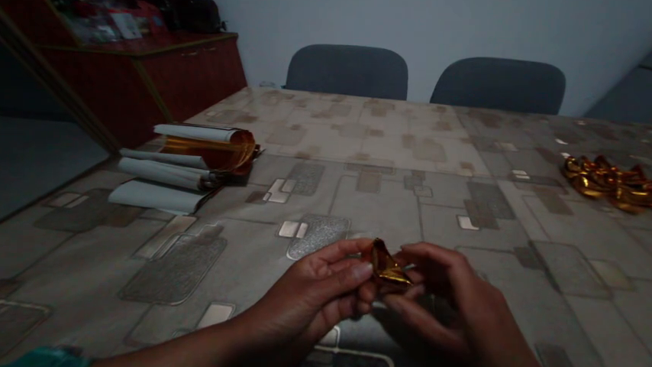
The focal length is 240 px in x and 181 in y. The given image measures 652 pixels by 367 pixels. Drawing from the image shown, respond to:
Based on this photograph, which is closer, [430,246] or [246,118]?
[430,246]

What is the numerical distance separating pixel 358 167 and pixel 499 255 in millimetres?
256

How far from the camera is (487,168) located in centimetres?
42.8

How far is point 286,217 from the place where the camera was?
356mm

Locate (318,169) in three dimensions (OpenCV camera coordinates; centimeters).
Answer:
(-1.2, -3.3, 42.7)

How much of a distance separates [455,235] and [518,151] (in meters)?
0.334

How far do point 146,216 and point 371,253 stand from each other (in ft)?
0.991

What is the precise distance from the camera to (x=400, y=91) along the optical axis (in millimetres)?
723

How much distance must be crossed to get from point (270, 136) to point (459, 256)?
1.442 feet

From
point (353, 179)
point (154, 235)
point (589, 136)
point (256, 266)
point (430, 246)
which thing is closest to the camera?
point (430, 246)

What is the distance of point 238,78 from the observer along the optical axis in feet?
5.496

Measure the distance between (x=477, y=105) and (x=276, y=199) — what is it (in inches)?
27.53

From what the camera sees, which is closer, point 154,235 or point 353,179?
point 154,235

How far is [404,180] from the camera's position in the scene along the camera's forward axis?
405mm

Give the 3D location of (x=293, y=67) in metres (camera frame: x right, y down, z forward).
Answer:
(-0.110, -0.502, 0.723)

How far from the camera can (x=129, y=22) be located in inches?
42.55

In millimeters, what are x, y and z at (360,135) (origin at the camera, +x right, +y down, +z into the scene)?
(76, -140, 513)

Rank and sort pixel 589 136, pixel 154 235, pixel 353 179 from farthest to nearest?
pixel 589 136 > pixel 353 179 > pixel 154 235

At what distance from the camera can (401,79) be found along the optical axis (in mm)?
701

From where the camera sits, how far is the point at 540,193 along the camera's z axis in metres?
0.383

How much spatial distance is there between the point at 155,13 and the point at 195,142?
61.49 inches

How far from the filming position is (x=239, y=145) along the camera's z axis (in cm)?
42.1

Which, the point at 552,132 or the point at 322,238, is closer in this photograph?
the point at 322,238
